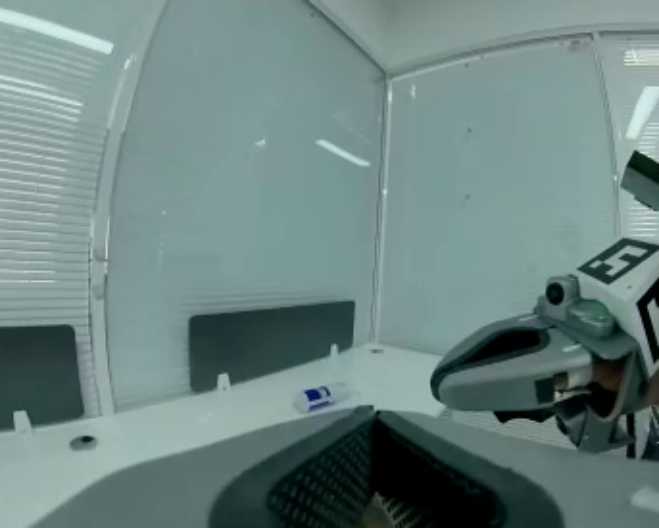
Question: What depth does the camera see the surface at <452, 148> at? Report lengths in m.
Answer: approximately 1.27m

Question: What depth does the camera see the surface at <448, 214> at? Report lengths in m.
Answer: approximately 1.28m

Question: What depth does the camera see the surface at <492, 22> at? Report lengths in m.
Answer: approximately 1.10m

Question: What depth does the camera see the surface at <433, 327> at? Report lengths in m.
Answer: approximately 1.31m

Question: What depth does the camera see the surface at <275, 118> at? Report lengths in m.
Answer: approximately 1.02m

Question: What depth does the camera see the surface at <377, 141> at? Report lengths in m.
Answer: approximately 1.50m

